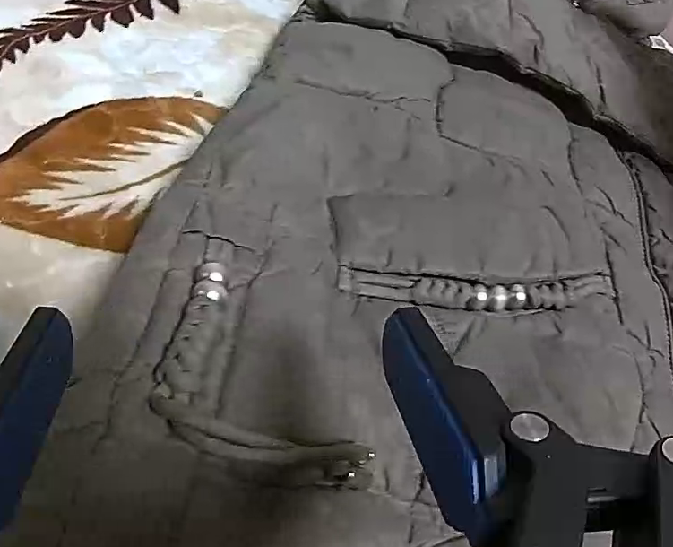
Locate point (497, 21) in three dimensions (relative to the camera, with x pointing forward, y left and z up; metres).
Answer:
(0.332, -0.114, 0.161)

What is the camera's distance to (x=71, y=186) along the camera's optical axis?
0.231 meters

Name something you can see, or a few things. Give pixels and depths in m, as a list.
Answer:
- jacket (457, 201): 0.260 m

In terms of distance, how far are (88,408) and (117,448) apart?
0.015 metres

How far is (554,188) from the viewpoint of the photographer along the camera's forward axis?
0.285 metres

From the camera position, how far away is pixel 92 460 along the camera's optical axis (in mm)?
139

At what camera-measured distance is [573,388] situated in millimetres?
213

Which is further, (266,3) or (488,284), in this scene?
(266,3)

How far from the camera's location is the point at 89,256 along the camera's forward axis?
217mm

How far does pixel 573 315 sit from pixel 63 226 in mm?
230

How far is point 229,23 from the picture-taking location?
13.41 inches

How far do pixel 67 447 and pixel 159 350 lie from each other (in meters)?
0.041

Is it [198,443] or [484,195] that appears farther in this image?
[484,195]

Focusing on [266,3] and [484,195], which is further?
[266,3]

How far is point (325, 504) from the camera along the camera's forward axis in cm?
16.0

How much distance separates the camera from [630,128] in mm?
355

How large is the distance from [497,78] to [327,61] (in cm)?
12.8

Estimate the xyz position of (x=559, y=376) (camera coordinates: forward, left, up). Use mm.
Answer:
(217, -94, -45)
